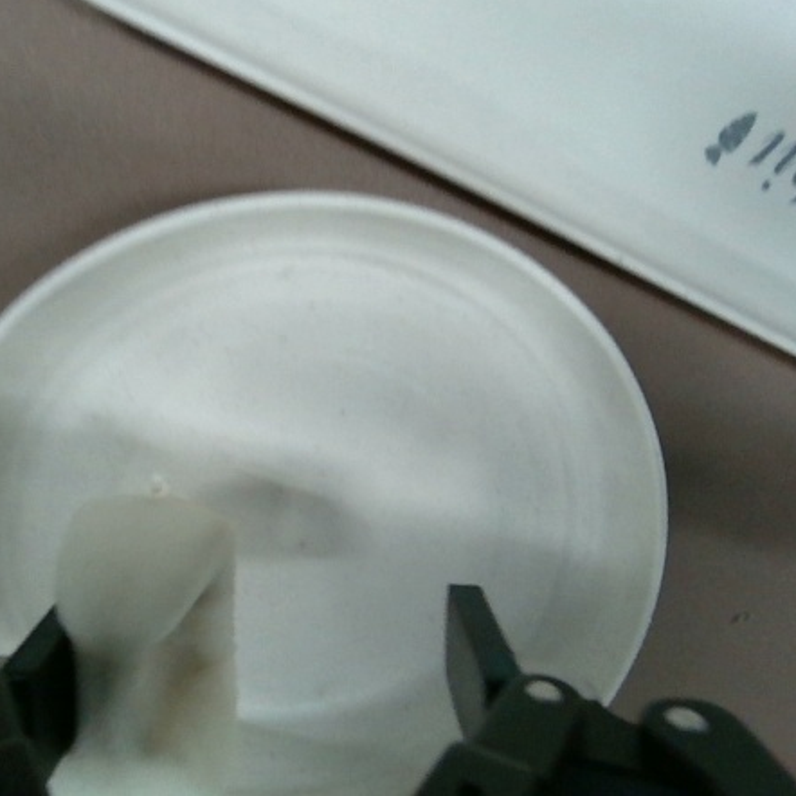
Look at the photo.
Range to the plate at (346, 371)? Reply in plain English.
The range from the camera to the plate at (346, 371) is 0.188 meters.
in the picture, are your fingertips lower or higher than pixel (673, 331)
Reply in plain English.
The fingertips are lower in the picture.
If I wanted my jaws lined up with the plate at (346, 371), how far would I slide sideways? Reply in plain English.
The left/right gap between the gripper fingers and the plate at (346, 371) measures 0.018 meters to the right.
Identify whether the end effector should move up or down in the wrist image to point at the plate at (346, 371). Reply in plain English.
From the wrist cam's viewpoint, getting the tool on the plate at (346, 371) means going up.
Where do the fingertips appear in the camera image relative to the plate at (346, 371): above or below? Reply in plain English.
In the camera image, the fingertips are below the plate at (346, 371).
